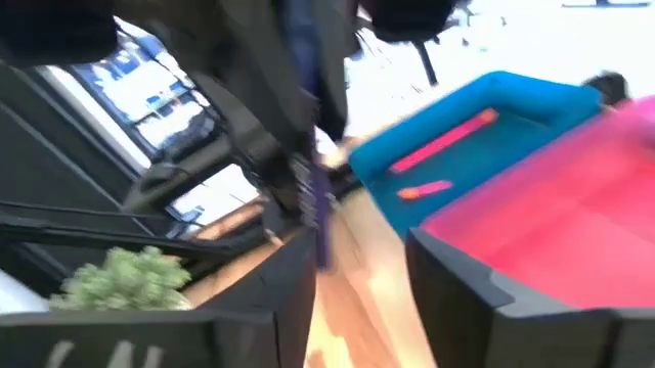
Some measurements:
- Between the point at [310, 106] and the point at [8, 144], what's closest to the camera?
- The point at [310, 106].
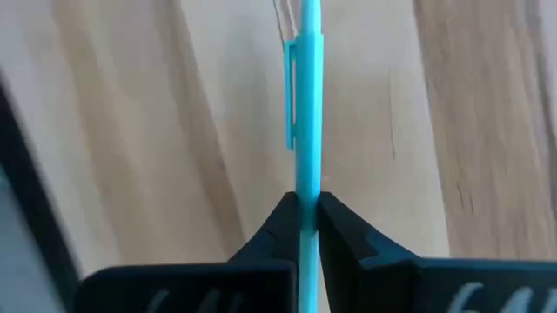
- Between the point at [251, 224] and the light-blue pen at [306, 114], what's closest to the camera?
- The light-blue pen at [306, 114].
